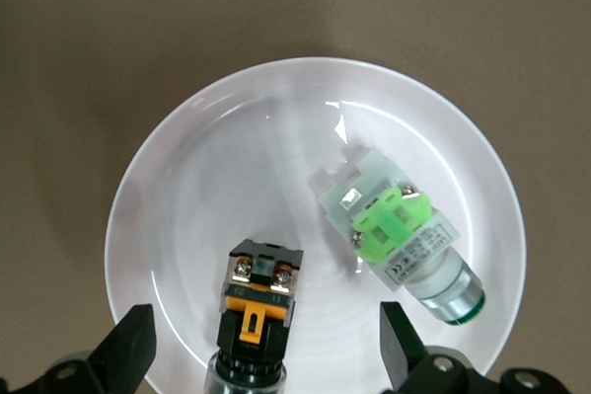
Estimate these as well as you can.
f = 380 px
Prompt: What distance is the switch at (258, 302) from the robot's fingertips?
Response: 0.6 inches

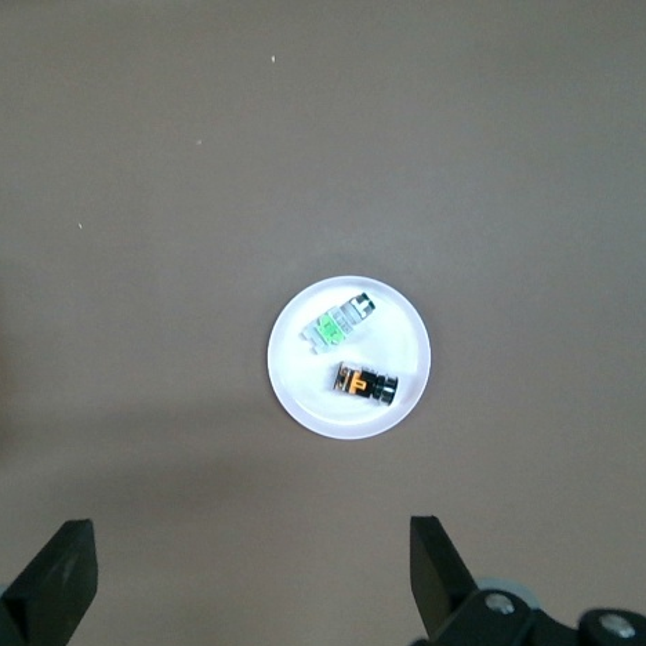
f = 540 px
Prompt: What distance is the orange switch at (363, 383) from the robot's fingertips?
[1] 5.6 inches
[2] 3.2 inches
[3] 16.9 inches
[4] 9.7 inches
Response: [3]

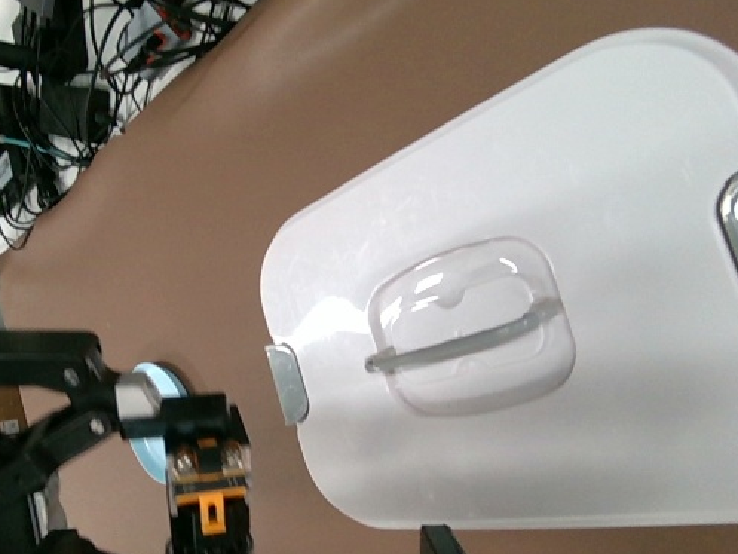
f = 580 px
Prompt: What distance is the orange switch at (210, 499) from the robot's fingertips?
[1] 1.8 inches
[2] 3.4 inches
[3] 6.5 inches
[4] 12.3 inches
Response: [1]

